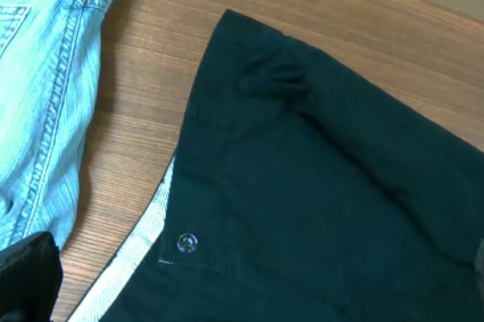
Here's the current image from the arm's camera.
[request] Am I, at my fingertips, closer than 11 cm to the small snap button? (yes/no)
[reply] no
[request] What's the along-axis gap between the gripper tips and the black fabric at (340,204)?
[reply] 24.5 cm
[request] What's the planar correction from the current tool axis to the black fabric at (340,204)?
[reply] 6.4 cm right and 18.8 cm down
